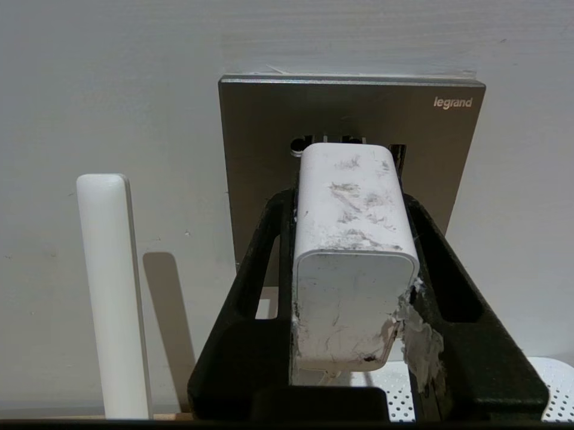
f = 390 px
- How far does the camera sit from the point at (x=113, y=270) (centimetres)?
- 11.6 cm
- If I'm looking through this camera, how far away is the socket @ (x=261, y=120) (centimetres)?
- 12.6 cm
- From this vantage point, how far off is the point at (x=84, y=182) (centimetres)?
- 11.2 cm
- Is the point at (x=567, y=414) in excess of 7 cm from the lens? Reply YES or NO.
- YES
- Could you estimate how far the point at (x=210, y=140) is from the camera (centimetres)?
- 14.0 cm
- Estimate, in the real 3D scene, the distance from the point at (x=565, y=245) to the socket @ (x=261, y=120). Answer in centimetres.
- 14.4 cm
